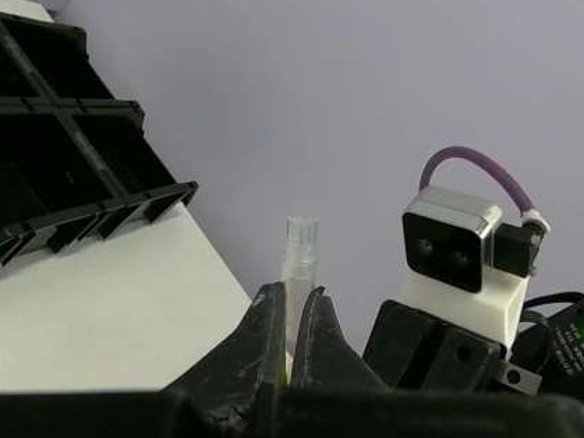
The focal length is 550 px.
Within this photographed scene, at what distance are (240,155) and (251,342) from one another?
69.2cm

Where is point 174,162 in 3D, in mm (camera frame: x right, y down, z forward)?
(-171, -82, 819)

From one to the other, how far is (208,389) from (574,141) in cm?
66.2

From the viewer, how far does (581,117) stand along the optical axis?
62.5 centimetres

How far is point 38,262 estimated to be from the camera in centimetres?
51.8

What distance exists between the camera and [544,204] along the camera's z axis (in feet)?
2.150

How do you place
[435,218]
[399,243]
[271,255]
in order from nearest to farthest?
[435,218] → [399,243] → [271,255]

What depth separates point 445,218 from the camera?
0.790 feet

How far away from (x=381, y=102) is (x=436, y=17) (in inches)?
4.72

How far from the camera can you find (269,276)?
2.619ft

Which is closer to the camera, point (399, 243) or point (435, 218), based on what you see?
point (435, 218)

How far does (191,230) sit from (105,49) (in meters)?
0.308

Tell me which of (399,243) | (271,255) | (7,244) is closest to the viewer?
(7,244)

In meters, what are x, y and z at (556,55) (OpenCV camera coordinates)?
(0.307, -0.190, 0.624)

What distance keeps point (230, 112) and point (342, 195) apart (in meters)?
0.196

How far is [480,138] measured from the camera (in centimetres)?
66.9

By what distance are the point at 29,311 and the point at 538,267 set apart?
569 millimetres

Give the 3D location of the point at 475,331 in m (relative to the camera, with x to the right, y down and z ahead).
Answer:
(0.085, 0.052, 0.248)

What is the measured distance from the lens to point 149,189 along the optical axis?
0.706 m

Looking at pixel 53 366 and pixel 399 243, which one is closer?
pixel 53 366

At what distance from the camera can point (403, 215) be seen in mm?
253

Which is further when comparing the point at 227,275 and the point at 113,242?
the point at 227,275

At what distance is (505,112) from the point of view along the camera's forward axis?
0.655 metres
